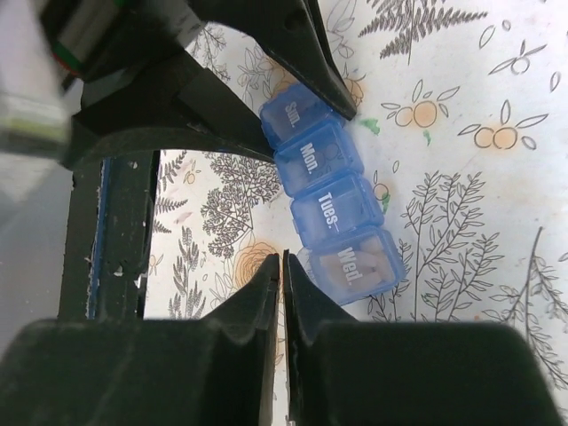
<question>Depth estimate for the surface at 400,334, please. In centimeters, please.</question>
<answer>Estimated at 3.4 cm.</answer>
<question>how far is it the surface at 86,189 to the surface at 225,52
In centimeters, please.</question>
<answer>My estimate is 19.2 cm.</answer>
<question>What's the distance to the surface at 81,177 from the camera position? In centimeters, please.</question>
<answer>The camera is 33.5 cm from the surface at 81,177.</answer>
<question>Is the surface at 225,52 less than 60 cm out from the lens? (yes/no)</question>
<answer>Yes.</answer>
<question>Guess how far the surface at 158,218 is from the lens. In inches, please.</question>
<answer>Depth: 10.6 in.</answer>
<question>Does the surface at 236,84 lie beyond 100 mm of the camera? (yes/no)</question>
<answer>Yes.</answer>
